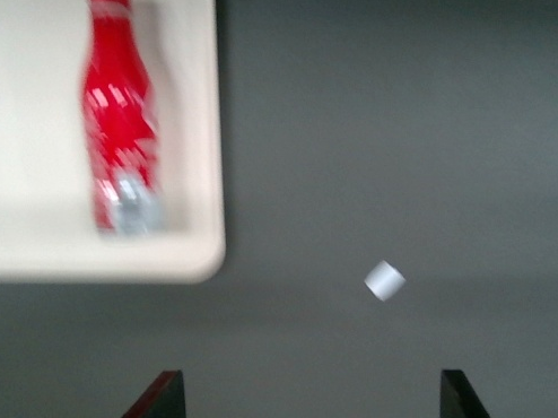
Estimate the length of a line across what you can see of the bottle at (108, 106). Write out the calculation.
True size ≈ 4.5 cm
Edges: (83, 109), (152, 102)
Size in pixels = √((152 - 83)² + (109 - 102)²) = 69 px
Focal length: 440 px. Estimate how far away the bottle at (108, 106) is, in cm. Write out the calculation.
Depth = focal length × true size / size in pixels = 440 × 4.5 / 69 = 28.7 cm
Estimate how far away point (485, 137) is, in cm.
38.7
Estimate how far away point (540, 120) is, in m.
0.387
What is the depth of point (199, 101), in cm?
36.5
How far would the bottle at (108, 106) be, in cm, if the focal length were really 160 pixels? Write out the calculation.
Depth = focal length × true size / size in pixels = 160 × 4.5 / 69 = 10.4 cm
